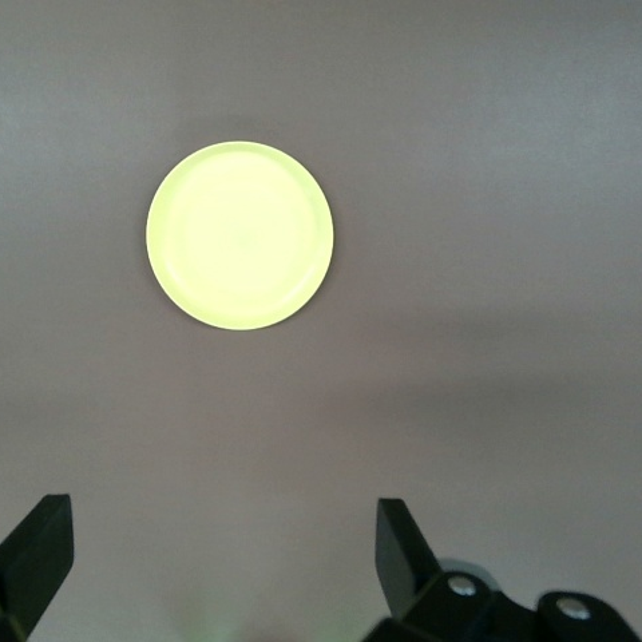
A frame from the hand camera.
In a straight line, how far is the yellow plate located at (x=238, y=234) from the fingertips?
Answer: 39.2 cm.
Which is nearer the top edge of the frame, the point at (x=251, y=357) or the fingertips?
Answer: The point at (x=251, y=357).
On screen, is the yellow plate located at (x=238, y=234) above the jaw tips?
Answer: Yes.
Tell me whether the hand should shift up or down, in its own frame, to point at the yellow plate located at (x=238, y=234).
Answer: Up.
